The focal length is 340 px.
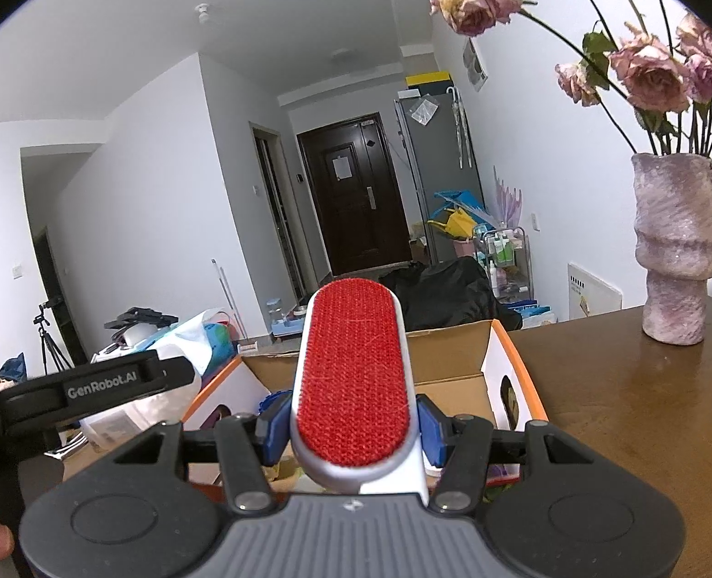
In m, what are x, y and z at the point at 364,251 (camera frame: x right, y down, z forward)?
(0.122, -0.538, 4.816)

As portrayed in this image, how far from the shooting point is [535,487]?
2.05 inches

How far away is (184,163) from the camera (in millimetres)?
2505

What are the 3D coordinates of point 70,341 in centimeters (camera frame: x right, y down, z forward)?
(-364.4, 55.5, 316.2)

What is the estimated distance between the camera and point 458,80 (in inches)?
91.60

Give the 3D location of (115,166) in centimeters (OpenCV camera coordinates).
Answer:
(-233.7, -127.6, 257.9)

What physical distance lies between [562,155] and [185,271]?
2862 millimetres

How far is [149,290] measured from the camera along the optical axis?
2.855 m

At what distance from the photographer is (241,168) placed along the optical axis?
2.863 metres

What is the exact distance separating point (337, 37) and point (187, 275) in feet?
9.175

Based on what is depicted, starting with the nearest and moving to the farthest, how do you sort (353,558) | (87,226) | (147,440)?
(353,558) < (147,440) < (87,226)

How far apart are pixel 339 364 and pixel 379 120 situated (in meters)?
4.772

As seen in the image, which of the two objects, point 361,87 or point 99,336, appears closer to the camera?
point 99,336

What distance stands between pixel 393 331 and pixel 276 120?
4.555 meters

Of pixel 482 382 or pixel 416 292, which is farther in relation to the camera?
pixel 416 292

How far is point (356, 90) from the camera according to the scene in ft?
13.594

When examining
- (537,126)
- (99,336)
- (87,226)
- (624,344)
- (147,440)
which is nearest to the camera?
(147,440)

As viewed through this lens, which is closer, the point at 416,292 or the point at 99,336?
the point at 416,292

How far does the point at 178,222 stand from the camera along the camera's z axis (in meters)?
2.644

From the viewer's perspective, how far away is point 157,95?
7.741ft

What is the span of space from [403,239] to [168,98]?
135.56 inches

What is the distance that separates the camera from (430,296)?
1437 mm

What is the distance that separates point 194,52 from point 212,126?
0.822m
